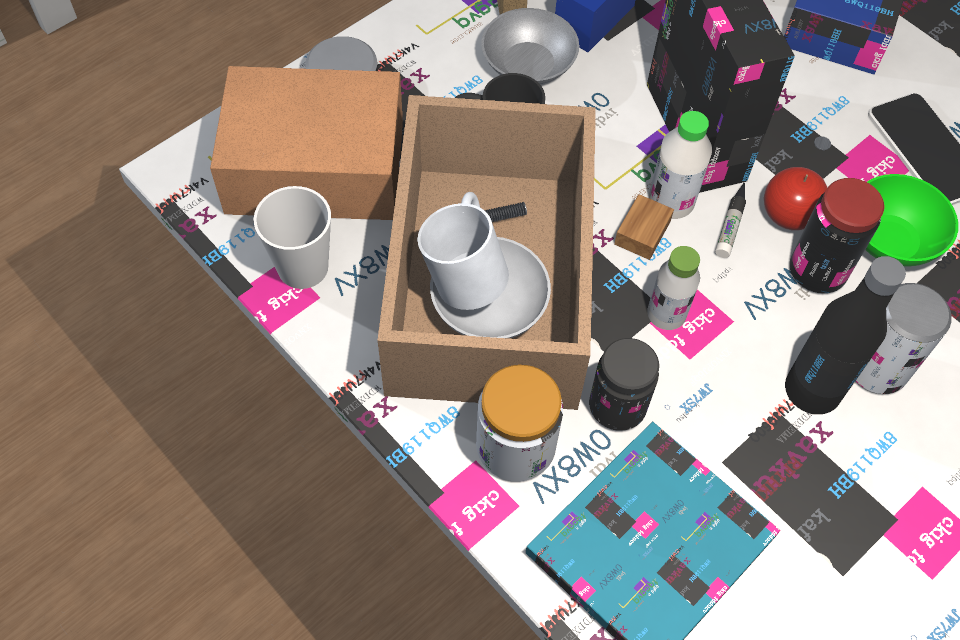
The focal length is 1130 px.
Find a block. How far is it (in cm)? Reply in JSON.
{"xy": [644, 226], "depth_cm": 124.3}
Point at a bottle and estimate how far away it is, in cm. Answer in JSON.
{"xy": [844, 340], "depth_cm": 104.0}
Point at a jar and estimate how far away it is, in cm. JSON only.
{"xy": [518, 422], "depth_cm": 103.2}
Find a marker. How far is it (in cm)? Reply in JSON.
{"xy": [731, 224], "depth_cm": 125.8}
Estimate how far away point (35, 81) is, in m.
2.440
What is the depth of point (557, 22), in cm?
138.8
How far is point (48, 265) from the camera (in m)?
2.211
